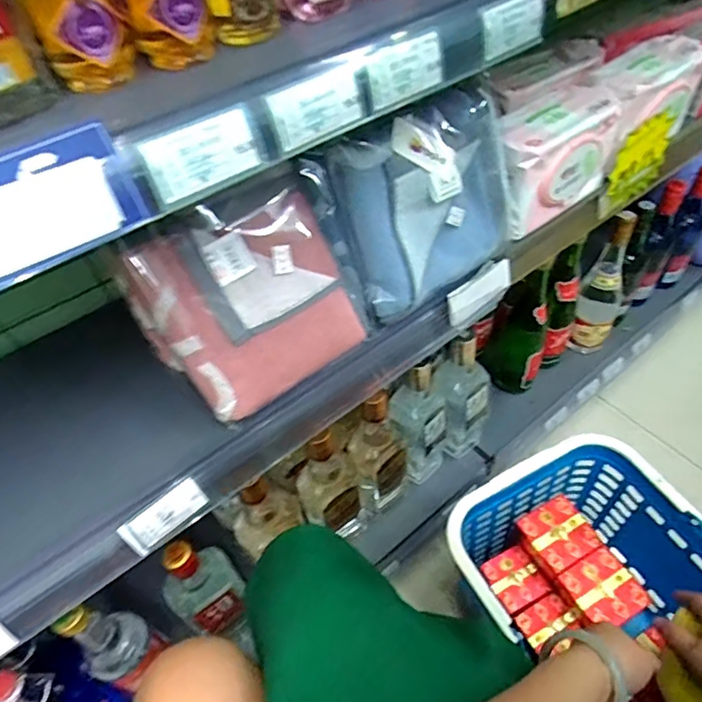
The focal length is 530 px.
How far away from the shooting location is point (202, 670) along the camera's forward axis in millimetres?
415

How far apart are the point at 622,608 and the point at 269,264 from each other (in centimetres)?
59.4

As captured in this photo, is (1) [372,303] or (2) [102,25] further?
(1) [372,303]

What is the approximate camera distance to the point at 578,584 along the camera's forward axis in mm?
671

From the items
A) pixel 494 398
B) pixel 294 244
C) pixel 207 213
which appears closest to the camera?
pixel 207 213

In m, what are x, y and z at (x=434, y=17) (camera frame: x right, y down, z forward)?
(0.056, -0.223, 0.356)

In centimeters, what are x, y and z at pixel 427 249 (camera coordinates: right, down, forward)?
(7.3, -9.7, 50.9)

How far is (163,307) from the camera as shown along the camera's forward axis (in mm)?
428

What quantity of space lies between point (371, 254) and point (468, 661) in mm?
352

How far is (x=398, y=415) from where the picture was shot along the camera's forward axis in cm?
71.2

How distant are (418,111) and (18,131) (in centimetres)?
32.0

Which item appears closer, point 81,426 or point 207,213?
point 207,213

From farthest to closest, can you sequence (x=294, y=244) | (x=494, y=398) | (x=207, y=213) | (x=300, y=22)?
(x=494, y=398), (x=294, y=244), (x=207, y=213), (x=300, y=22)

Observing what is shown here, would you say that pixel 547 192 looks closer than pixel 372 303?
No

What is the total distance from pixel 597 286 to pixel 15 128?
0.831 meters

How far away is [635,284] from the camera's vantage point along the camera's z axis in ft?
3.174

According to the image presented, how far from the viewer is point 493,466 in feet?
2.803

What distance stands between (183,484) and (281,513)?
21.2 cm

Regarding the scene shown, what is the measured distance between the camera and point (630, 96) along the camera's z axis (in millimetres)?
601

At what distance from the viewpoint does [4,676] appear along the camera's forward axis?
1.615ft

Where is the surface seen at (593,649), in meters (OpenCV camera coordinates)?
(0.188, 0.232, 0.414)

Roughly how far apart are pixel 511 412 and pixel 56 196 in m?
0.773

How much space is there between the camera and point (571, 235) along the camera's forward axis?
0.647 meters
